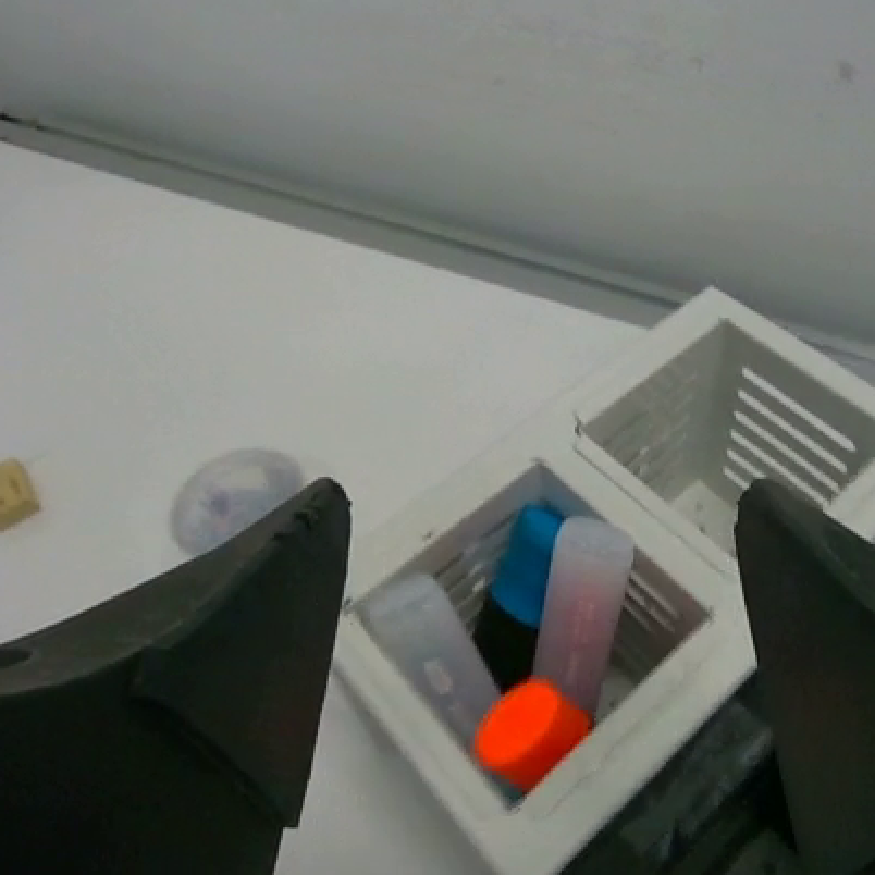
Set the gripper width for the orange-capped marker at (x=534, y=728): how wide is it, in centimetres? Approximately 3 centimetres.
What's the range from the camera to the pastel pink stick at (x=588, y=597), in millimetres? I'd say 252 millimetres.
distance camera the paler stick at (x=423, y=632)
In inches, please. Around 10 inches.
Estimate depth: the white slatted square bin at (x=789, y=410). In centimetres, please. Maybe 31 centimetres.
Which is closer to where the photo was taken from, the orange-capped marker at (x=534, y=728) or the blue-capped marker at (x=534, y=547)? The orange-capped marker is closer to the camera.
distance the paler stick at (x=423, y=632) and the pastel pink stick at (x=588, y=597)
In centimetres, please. 5 centimetres or so.
